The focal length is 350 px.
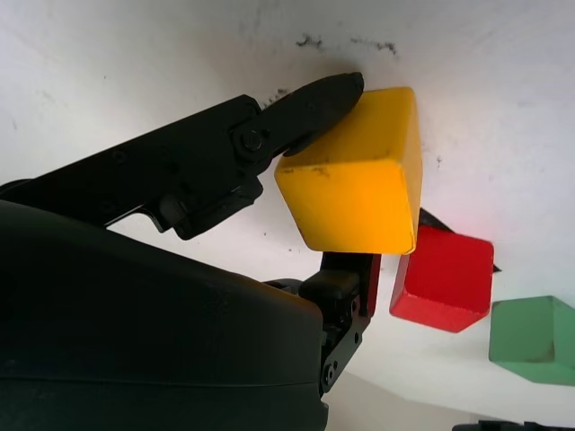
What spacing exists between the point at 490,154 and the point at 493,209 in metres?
0.044

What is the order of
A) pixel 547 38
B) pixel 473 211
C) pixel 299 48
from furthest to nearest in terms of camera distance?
pixel 473 211, pixel 299 48, pixel 547 38

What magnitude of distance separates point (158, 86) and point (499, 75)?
167 mm

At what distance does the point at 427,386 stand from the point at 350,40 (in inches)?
27.59

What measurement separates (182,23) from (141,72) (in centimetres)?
5.0

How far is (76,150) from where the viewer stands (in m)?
0.298

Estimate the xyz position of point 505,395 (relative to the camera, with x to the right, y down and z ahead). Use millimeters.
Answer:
(321, 273, 533)

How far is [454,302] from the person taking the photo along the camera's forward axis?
195 mm

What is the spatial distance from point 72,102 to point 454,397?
0.756 m

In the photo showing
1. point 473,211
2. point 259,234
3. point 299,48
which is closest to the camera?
point 299,48

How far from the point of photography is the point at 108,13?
0.165 m

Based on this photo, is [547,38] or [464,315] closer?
[547,38]

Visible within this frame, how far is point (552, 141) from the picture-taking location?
0.143 metres

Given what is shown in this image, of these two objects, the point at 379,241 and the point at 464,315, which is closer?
the point at 379,241

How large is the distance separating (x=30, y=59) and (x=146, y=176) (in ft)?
0.679

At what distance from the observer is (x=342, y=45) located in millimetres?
138

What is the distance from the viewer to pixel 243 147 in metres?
0.091

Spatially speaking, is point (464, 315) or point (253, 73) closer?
point (253, 73)

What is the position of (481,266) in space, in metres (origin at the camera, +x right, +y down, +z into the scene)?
(0.108, 0.029, 0.204)

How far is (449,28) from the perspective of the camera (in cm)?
12.0

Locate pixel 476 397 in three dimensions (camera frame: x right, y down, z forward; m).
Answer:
(0.315, 0.313, 0.605)

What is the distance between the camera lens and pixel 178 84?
0.623 feet

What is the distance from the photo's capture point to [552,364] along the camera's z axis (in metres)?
0.225
